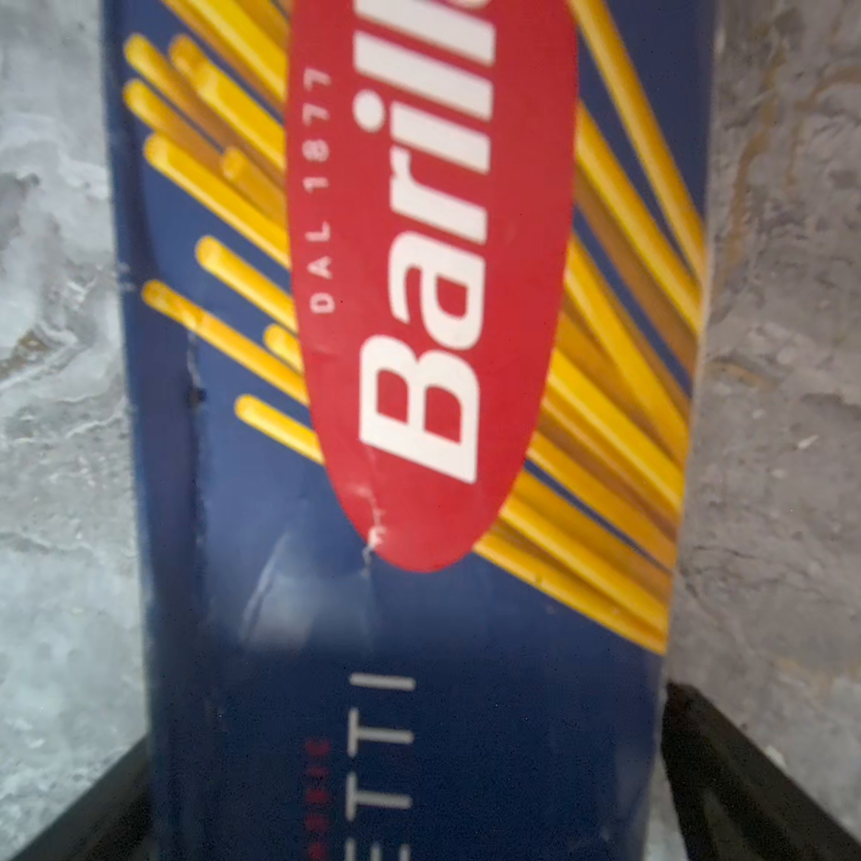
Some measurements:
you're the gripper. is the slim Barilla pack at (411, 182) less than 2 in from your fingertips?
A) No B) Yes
A
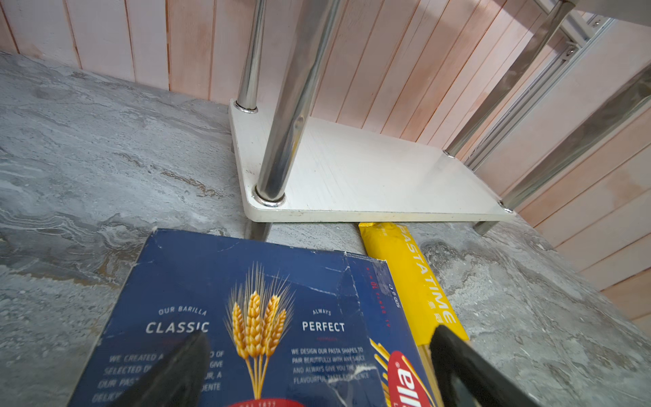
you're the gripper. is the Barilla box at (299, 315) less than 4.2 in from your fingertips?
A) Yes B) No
A
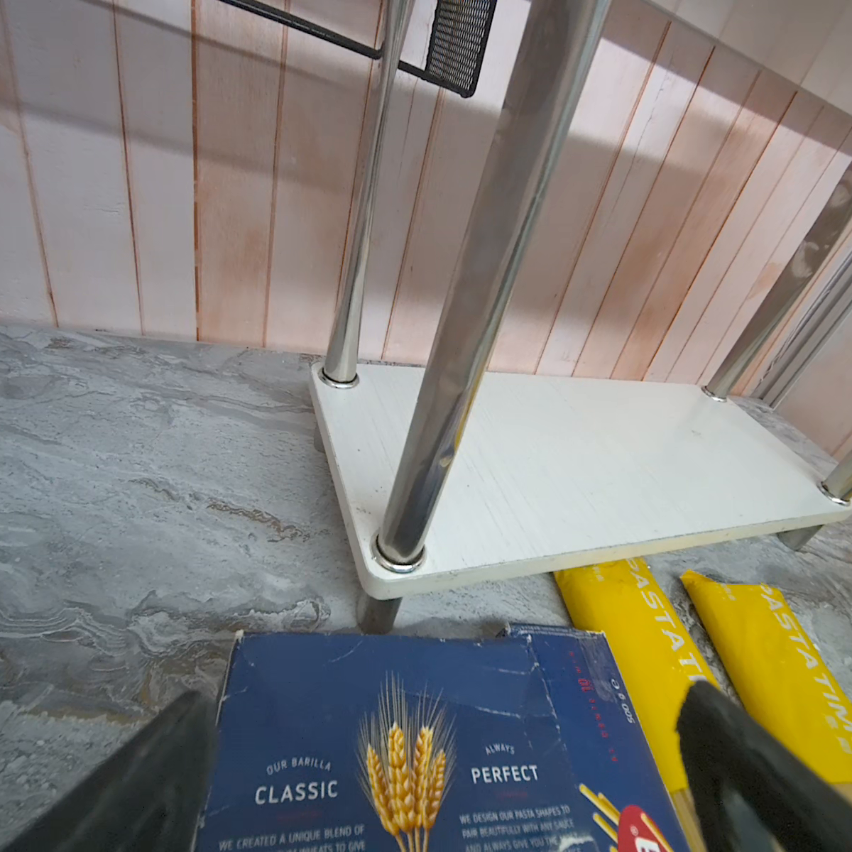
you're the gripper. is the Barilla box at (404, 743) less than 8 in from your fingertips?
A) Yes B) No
A
